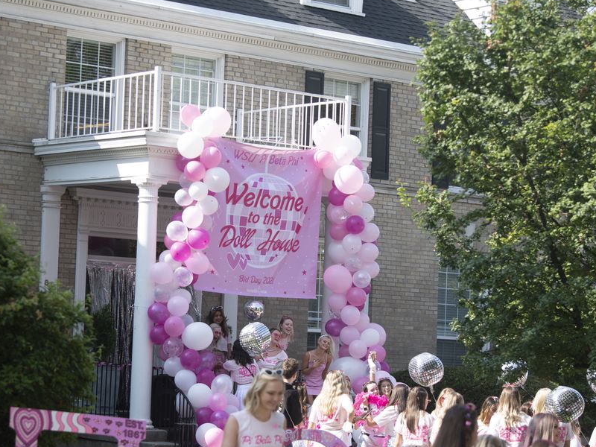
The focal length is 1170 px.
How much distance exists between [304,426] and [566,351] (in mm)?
3218

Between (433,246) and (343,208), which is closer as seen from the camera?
(343,208)

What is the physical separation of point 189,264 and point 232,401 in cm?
188

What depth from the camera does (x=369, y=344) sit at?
17.3 m

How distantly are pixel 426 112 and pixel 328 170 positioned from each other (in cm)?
255

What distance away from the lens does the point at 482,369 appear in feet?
46.4

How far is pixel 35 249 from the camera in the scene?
57.8 ft

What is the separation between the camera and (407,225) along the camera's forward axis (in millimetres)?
21348

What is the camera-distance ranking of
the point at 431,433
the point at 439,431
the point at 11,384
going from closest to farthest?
1. the point at 439,431
2. the point at 11,384
3. the point at 431,433

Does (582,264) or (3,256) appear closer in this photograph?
(3,256)

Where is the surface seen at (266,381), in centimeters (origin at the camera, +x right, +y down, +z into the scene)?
(-20, 100, 744)

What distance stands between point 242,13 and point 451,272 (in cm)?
650

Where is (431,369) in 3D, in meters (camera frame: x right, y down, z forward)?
(1.56, 1.70, 13.66)

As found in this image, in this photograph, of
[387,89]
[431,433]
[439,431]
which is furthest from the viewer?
[387,89]

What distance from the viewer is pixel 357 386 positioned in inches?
666

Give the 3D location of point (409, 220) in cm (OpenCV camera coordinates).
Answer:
(203, -5, 2141)

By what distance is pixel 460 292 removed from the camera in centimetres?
1510

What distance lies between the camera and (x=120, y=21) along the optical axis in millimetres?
18372

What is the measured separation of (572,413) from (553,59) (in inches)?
165

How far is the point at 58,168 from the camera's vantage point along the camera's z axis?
17275mm

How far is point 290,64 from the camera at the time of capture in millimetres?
20045

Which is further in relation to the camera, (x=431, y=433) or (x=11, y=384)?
(x=431, y=433)

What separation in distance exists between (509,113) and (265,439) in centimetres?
751
